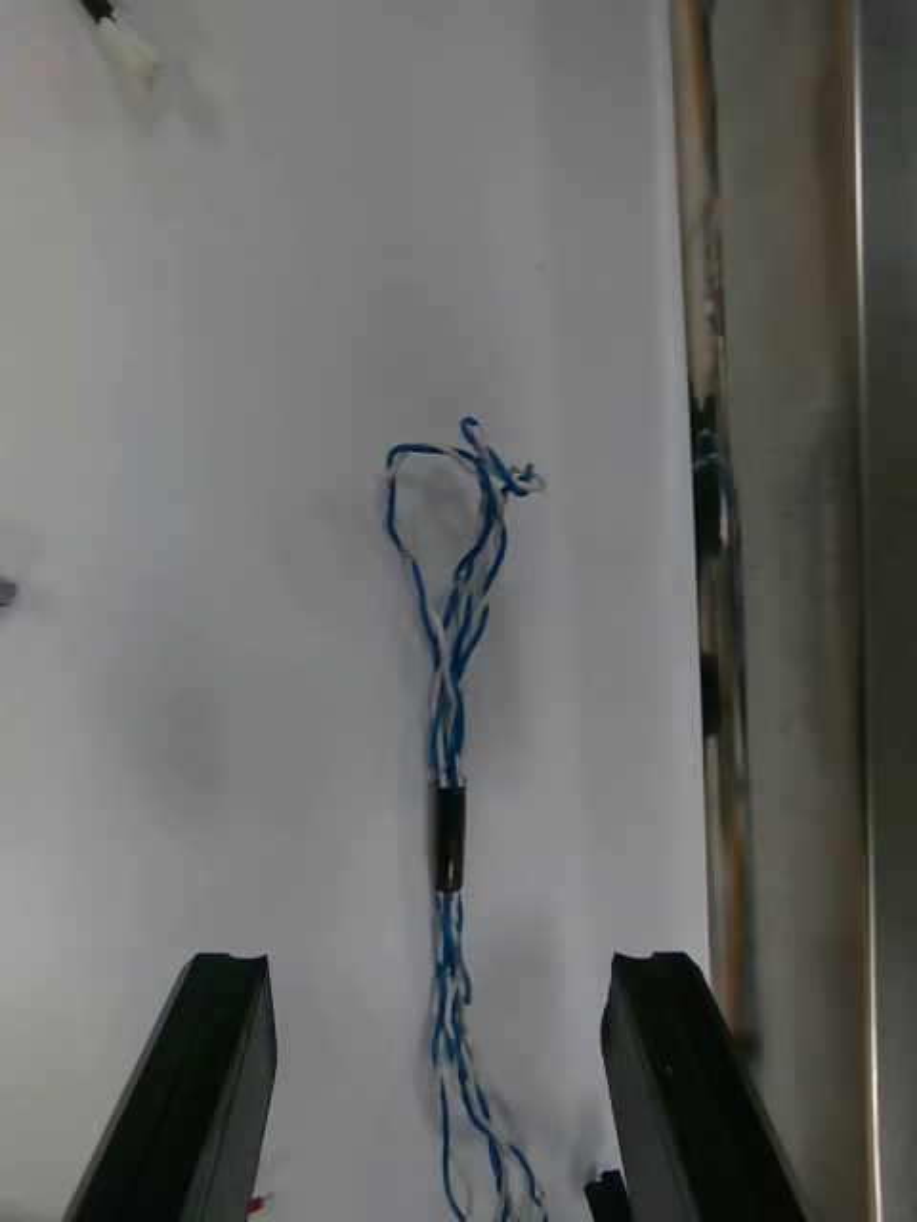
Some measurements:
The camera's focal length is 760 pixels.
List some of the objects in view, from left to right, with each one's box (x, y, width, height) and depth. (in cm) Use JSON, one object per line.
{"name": "white cable connector", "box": [97, 13, 65, 75], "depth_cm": 11.1}
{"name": "blue white twisted wire", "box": [386, 416, 160, 806], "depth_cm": 13.2}
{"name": "black cable connector", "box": [434, 787, 32, 107], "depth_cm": 13.4}
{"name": "black cable connector", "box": [585, 1170, 47, 52], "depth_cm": 14.9}

